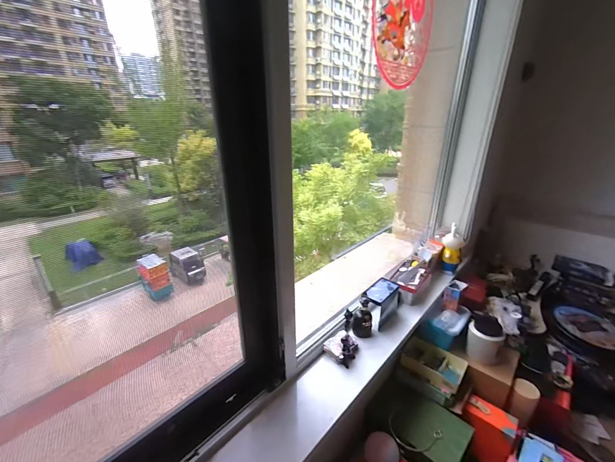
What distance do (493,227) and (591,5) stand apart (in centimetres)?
106.7

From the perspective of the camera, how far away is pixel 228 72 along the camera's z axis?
45.2 centimetres

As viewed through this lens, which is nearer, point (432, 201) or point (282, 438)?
point (282, 438)

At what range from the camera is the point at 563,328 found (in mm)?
1170

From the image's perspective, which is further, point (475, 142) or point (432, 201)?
point (432, 201)

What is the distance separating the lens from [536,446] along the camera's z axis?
2.740 ft

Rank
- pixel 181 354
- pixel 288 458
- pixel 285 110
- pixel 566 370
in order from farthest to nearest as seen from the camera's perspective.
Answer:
1. pixel 566 370
2. pixel 181 354
3. pixel 288 458
4. pixel 285 110

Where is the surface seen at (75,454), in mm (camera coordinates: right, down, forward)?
(-479, 460, 570)

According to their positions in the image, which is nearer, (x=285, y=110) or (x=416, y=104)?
(x=285, y=110)

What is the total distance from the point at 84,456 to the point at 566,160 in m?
2.239

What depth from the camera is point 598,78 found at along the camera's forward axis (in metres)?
1.205

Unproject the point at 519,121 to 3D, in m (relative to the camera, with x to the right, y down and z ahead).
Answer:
(1.223, -0.629, 1.599)

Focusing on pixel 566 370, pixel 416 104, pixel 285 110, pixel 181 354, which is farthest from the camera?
pixel 416 104

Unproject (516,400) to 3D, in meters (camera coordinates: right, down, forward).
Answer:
(0.677, 0.548, 0.898)

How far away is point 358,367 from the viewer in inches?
30.07

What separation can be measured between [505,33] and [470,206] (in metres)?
0.664

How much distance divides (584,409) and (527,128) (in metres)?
1.385

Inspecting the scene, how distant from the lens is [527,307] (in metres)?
1.181

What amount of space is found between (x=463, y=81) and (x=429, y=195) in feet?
1.591

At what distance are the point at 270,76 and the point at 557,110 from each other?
5.539ft

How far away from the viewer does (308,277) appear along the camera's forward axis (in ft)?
3.809

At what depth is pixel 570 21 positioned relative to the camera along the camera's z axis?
124.4 cm

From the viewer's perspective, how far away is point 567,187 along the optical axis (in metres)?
1.560
